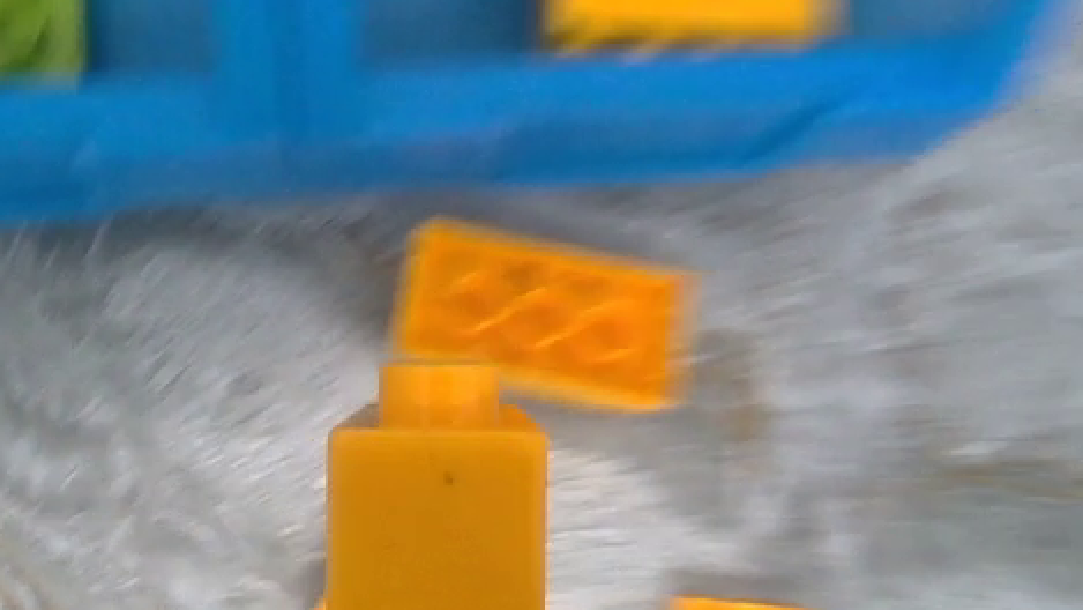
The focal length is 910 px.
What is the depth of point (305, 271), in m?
0.226
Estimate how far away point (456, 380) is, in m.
0.069
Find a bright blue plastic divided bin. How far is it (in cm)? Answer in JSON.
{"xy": [280, 56], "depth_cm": 15.9}
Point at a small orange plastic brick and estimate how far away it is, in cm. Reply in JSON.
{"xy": [578, 326], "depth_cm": 20.9}
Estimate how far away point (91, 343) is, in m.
0.218
